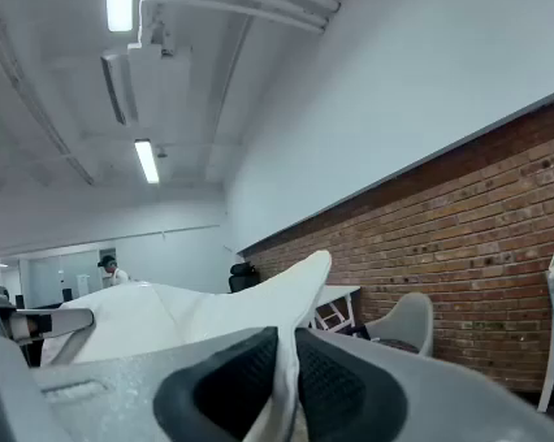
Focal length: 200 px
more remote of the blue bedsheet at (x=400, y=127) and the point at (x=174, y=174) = blue bedsheet not found
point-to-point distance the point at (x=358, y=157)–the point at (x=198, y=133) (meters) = 2.49
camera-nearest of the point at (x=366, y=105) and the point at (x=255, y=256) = point at (x=366, y=105)
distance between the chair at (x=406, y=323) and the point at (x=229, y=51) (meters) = 2.63
